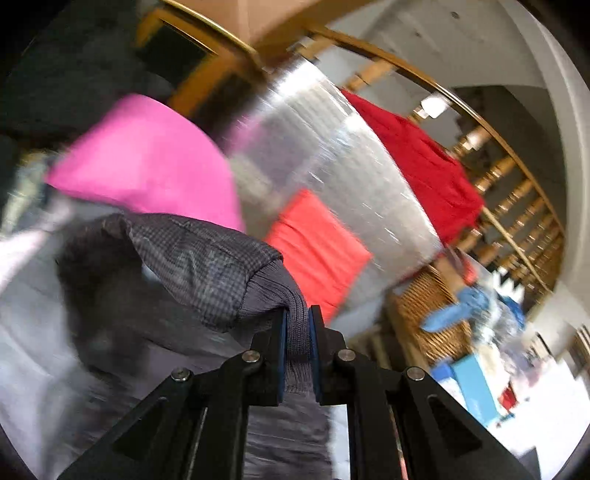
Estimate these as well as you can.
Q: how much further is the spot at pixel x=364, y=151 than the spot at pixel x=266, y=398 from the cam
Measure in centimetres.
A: 67.8 centimeters.
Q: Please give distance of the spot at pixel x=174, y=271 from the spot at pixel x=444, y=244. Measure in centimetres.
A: 105.9 centimeters.
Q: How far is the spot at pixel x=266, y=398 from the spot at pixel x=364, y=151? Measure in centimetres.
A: 84.4 centimeters.
